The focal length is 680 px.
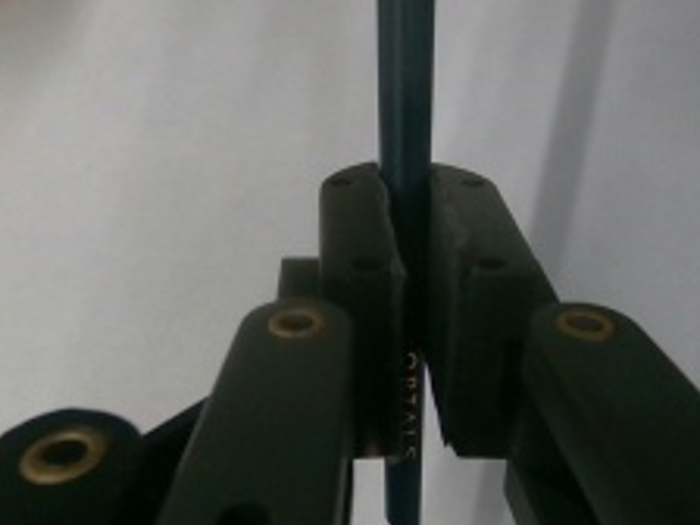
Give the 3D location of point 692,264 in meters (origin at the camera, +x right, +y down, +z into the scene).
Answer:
(0.068, 0.000, 0.133)

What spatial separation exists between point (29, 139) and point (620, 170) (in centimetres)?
15.9

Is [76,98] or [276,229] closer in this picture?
[276,229]

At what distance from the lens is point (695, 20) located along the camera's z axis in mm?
151

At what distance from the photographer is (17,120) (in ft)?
0.659

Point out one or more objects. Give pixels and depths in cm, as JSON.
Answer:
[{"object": "thin dark blue pen", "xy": [404, 54], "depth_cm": 8.4}]

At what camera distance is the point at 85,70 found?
0.199m

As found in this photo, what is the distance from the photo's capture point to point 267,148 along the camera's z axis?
0.564ft

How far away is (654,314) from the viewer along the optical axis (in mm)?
132

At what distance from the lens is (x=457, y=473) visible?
13.3cm

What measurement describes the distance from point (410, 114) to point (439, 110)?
7.8cm

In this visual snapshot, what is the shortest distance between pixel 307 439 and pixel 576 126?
121 millimetres

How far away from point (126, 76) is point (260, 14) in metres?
0.042

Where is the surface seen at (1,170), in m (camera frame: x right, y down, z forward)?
(-0.099, -0.026, 0.196)

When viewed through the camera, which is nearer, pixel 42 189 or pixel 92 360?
pixel 92 360

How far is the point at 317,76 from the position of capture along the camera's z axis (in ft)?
0.574

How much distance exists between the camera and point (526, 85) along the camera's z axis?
0.157 metres

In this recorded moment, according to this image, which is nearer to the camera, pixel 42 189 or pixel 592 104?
pixel 592 104
